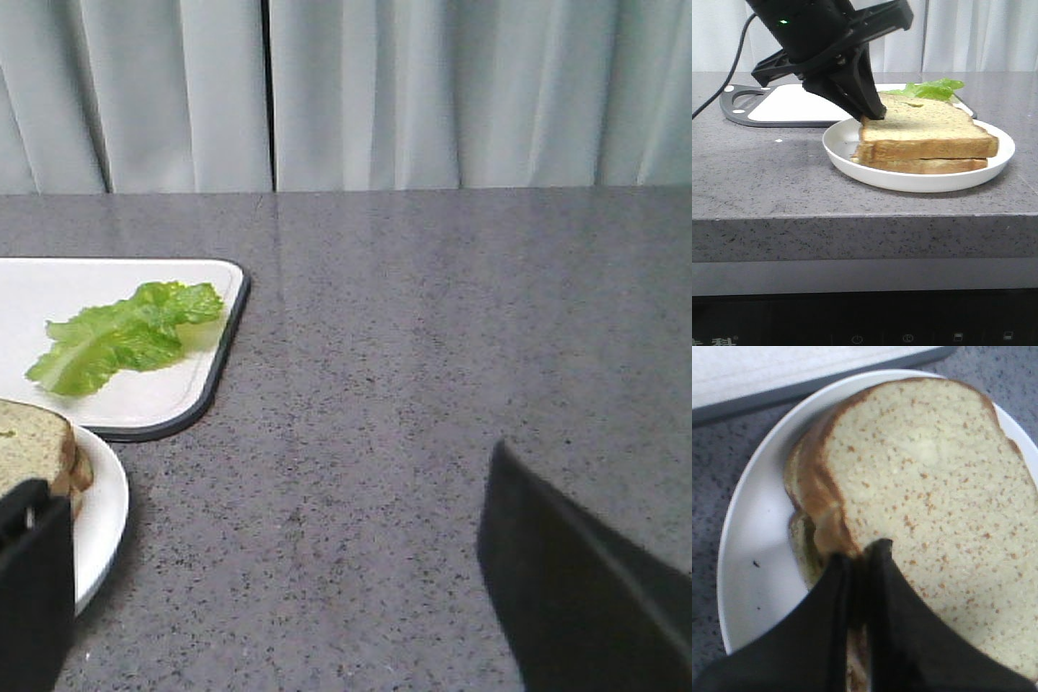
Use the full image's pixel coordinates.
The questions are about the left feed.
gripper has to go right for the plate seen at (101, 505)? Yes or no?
no
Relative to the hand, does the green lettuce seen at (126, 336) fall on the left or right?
left
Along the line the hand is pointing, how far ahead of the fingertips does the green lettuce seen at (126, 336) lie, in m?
0.378 m
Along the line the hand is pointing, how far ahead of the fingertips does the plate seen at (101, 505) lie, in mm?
218 mm
